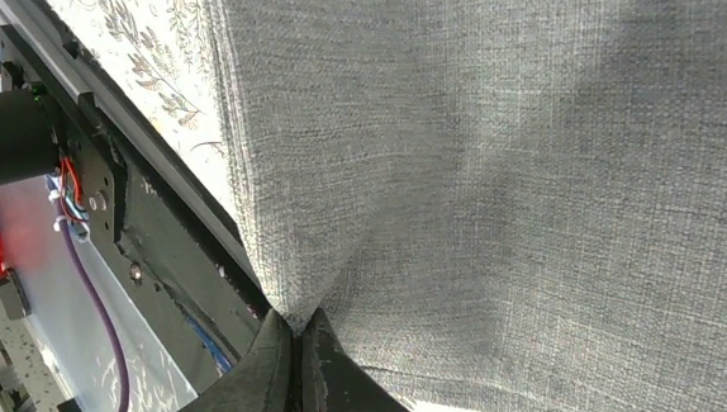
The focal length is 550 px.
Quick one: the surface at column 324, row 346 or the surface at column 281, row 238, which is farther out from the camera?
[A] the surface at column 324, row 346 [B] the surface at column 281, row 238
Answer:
[B]
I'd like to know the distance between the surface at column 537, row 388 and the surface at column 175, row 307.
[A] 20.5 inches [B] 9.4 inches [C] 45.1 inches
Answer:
[B]
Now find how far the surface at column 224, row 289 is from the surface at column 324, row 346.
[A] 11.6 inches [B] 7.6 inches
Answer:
[B]
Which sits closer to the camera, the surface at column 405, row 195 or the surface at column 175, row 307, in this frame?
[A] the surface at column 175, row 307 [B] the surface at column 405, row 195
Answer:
[B]
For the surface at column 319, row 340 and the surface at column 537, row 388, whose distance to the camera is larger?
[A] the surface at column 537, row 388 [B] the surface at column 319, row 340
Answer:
[A]
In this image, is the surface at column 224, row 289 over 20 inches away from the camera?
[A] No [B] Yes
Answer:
[A]
